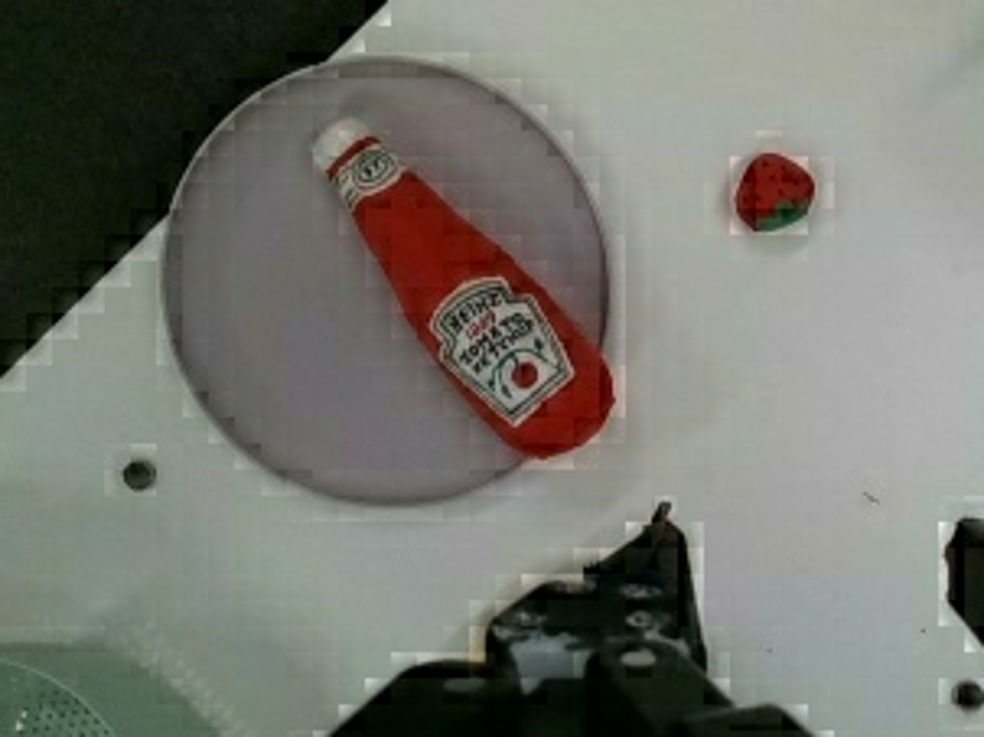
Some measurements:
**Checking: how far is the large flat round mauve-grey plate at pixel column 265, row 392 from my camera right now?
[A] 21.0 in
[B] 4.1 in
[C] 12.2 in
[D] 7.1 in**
A

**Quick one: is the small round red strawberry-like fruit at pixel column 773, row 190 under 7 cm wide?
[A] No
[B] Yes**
B

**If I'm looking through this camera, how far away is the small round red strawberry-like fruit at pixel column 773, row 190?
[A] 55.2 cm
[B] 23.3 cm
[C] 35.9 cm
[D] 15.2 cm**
A

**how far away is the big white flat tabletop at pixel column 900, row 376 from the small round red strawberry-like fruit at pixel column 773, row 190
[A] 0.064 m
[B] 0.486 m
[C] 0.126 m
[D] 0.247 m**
C

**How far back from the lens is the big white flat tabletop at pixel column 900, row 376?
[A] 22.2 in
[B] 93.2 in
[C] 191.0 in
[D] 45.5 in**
A

